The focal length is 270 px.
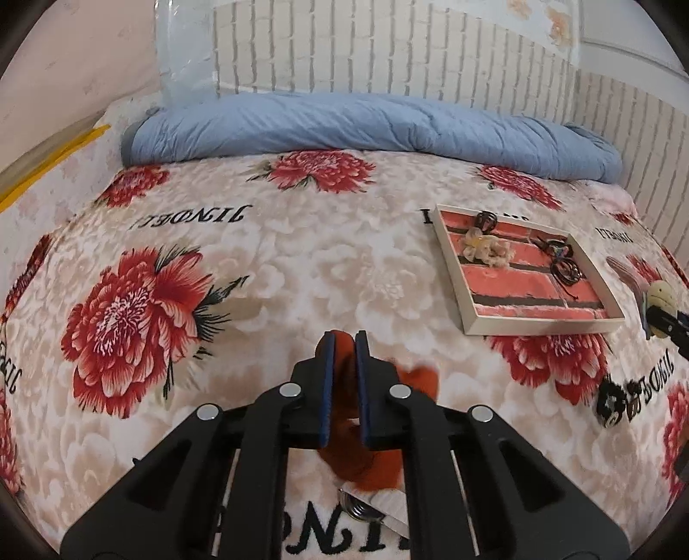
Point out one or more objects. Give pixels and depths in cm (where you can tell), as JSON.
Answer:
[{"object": "tray", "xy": [450, 254], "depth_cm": 33.4}, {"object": "orange scrunchie", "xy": [382, 468]}]

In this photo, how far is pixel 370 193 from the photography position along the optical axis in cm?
50.6

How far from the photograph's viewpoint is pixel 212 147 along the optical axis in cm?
63.7

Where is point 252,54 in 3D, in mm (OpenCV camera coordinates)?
(-378, -902, 759)

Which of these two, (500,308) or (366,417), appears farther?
(500,308)

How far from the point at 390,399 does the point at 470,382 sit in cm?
20.8

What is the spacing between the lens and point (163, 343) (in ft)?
0.774

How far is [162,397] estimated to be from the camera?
0.194 m

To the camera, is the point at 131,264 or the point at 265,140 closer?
the point at 131,264

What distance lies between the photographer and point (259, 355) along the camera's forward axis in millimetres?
243

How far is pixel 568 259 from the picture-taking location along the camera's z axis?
1.214 ft

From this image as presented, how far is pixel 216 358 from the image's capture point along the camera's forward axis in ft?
0.767

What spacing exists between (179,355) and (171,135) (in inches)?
28.48

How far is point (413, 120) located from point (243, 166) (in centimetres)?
49.1

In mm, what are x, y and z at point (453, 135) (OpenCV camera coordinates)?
(329, -418, 675)

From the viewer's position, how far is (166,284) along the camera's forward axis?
296 millimetres

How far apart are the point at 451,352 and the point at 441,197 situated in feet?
1.190
